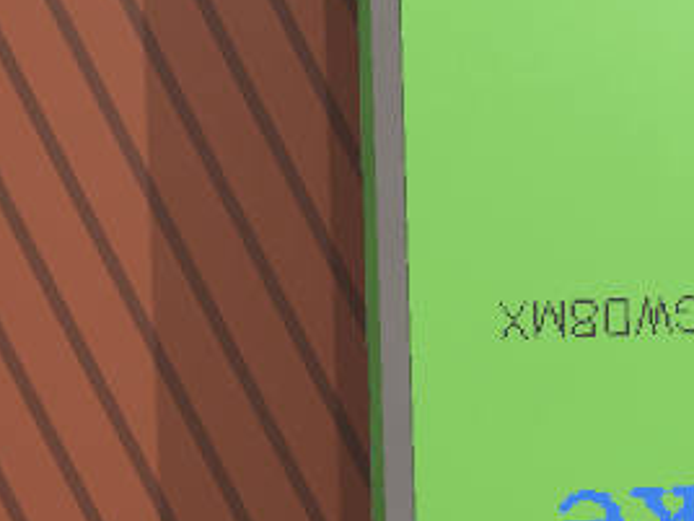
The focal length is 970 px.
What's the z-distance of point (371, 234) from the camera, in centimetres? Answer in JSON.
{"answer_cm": 11.9}

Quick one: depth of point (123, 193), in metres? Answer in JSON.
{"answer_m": 0.115}

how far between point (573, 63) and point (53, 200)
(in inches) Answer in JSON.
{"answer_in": 2.4}

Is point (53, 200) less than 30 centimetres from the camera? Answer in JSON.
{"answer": true}

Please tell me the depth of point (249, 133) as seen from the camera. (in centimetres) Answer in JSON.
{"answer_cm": 11.6}

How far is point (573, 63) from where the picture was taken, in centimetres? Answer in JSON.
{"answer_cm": 9.6}

